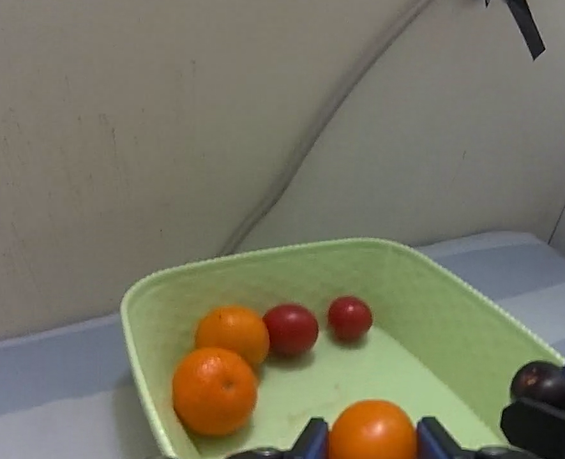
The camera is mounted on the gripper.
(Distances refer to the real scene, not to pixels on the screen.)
pixel (448, 387) ↔ pixel (525, 397) distance: 101 mm
depth to pixel (525, 397): 138 mm
sensor-to-pixel (329, 182) distance: 325 mm
